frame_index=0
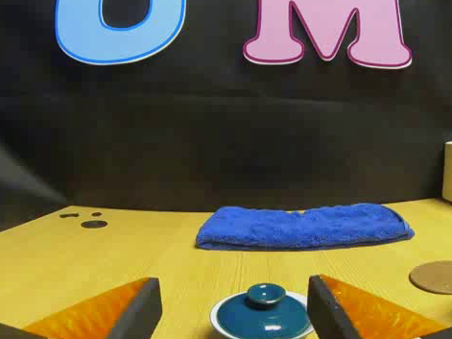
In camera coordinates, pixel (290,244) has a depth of 0.440 metres.
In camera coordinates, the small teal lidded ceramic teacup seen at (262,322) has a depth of 0.172 metres.
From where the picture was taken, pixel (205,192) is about 0.637 metres away.
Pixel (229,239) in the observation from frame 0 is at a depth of 0.456 metres.
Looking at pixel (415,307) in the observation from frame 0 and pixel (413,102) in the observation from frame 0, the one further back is pixel (413,102) in the observation from frame 0.
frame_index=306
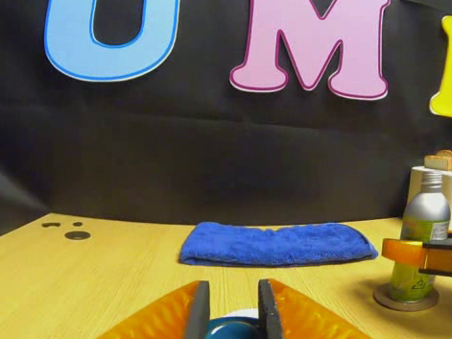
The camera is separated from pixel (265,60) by 0.572 metres.
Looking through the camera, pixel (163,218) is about 0.674 metres away.
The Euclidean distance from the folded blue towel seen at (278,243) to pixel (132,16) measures 0.575 metres.
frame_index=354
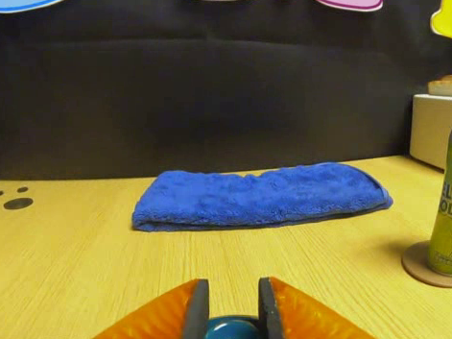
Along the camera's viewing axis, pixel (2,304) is 0.197 metres out.
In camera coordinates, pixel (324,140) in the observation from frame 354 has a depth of 0.557 metres.
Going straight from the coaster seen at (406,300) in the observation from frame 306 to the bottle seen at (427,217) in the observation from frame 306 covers 0.131 metres.
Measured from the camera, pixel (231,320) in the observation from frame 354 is 0.119 metres away.
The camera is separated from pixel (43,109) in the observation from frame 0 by 0.572 metres.
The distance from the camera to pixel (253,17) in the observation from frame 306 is 0.547 metres.
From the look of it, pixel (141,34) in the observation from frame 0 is 0.521 metres from the camera.
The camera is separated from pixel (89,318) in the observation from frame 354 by 0.204 metres.
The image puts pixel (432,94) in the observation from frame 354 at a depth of 0.523 metres.
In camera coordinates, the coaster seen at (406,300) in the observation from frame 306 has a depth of 0.311 metres.
